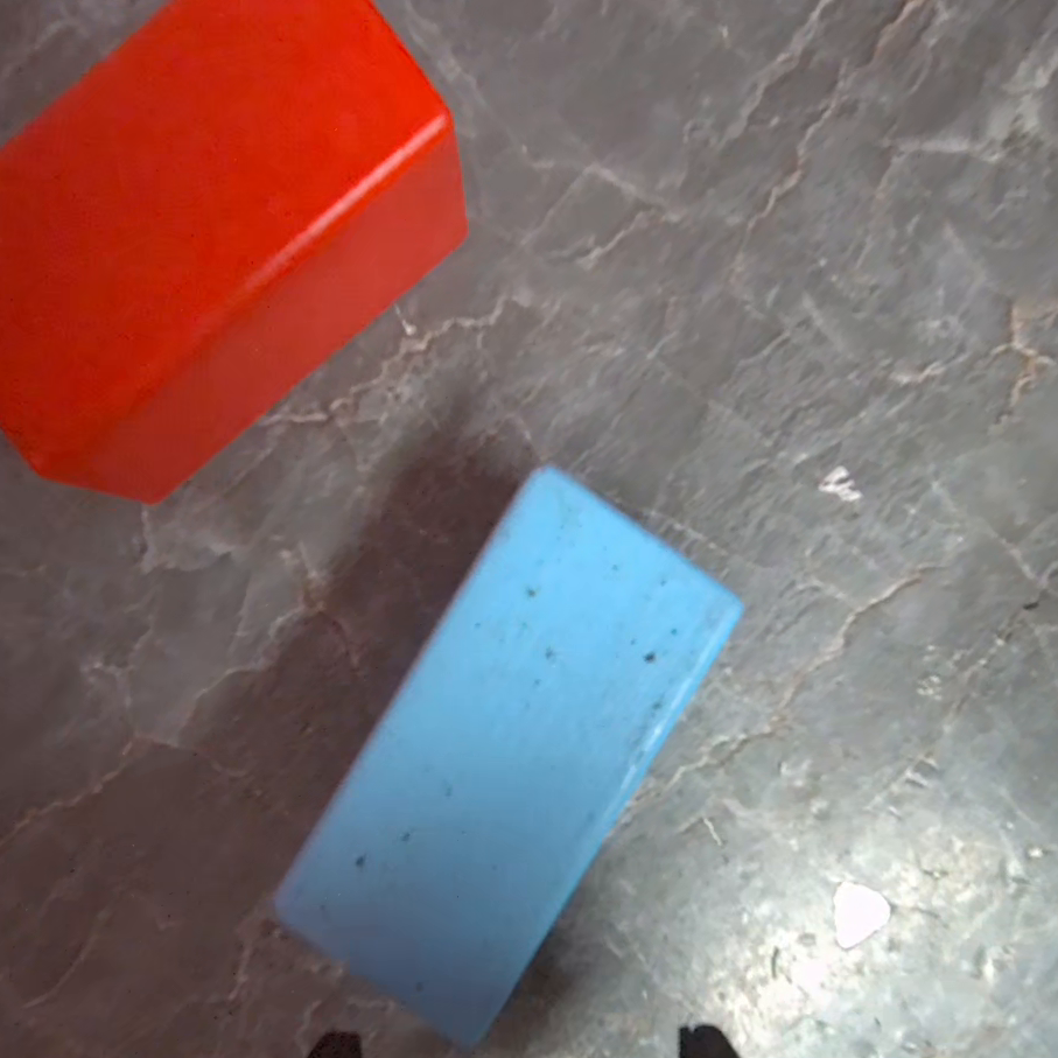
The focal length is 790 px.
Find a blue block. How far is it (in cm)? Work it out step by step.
Pixel: (569, 651)
Endpoints: (371, 980), (643, 530)
Span in the image = sqrt((643 - 371)**2 + (980 - 530)**2) = 526 px
Real span ~ 5.9 cm
Distance from the camera = focal length * real span / span in the image = 790 * 5.9 / 526 = 8.9 cm
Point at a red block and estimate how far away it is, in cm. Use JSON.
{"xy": [204, 218], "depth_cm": 8.6}
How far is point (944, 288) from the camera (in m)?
0.115
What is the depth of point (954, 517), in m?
0.116
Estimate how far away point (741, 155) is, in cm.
11.4
